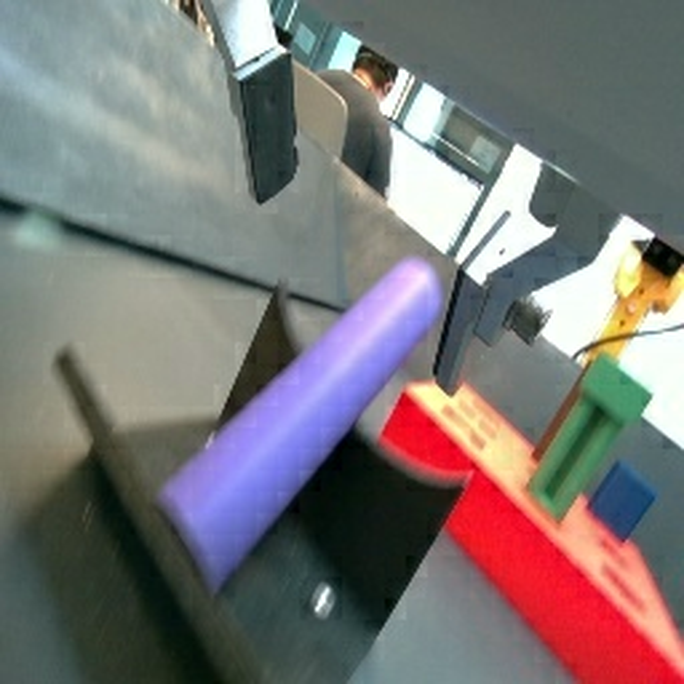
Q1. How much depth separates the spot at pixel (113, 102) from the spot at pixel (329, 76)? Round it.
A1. ~150 centimetres

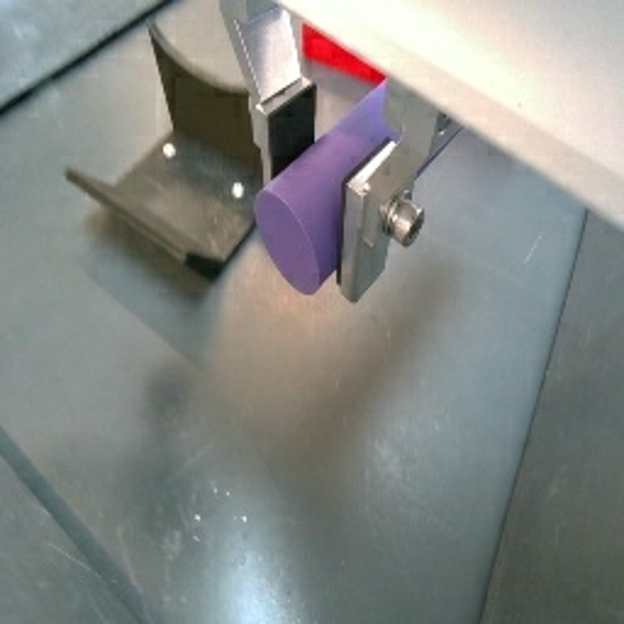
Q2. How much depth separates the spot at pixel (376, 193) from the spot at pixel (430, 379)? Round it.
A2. ~13 centimetres

